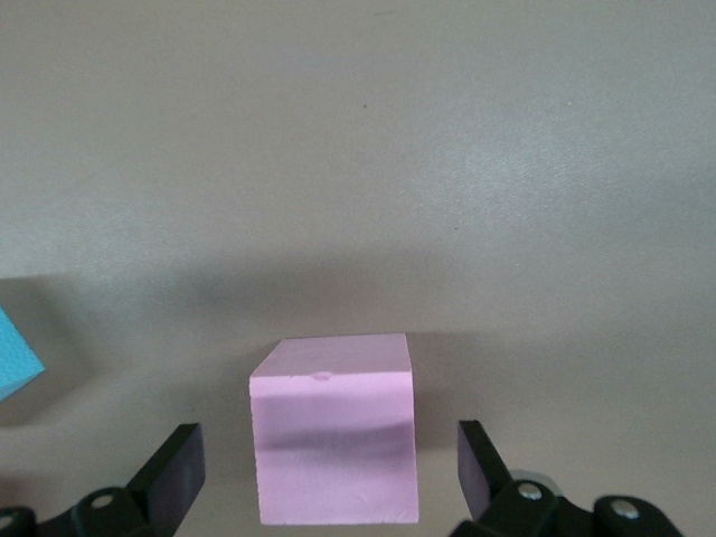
Relative to the fingertips, the closer of the light blue block near (17, 357) and the pink block near (331, 425) is the pink block.
